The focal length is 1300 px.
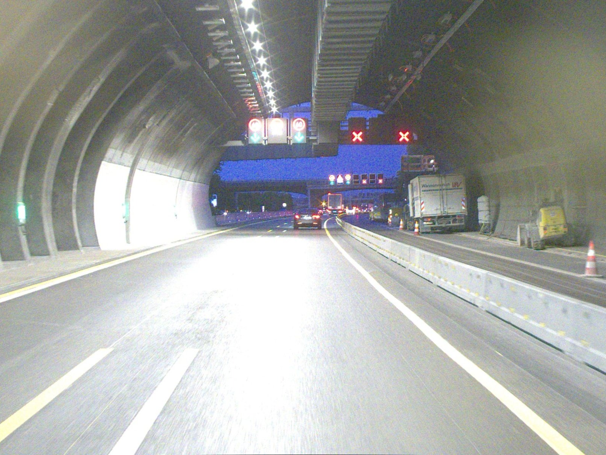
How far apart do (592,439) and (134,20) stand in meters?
24.7

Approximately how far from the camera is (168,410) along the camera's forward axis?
9593 mm

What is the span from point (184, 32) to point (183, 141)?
22409 millimetres

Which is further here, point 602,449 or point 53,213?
point 53,213

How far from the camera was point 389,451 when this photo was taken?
8066 millimetres

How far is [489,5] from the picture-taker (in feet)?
122

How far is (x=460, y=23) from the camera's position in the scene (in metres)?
42.4

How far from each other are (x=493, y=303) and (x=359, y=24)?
17665 mm

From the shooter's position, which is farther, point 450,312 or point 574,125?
point 574,125

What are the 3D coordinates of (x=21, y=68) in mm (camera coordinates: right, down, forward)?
(-6170, -3458, 28373)

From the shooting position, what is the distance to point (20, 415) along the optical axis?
365 inches

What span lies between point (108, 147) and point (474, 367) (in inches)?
1269

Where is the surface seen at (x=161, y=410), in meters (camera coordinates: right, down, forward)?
(-1.05, 1.34, 9.60)

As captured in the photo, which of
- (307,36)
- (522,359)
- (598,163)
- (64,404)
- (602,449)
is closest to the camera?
(602,449)

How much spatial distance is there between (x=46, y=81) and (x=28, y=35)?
141 inches

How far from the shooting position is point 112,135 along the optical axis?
43.4 metres

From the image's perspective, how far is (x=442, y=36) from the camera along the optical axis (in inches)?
1814

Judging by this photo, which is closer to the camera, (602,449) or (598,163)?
(602,449)

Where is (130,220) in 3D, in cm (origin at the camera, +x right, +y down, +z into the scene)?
(-649, -26, 4890)

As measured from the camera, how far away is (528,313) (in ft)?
52.5

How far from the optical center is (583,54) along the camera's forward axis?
37.3 meters

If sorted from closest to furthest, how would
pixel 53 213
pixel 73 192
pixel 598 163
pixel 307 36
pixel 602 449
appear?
pixel 602 449 < pixel 53 213 < pixel 73 192 < pixel 598 163 < pixel 307 36

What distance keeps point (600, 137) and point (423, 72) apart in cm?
1616
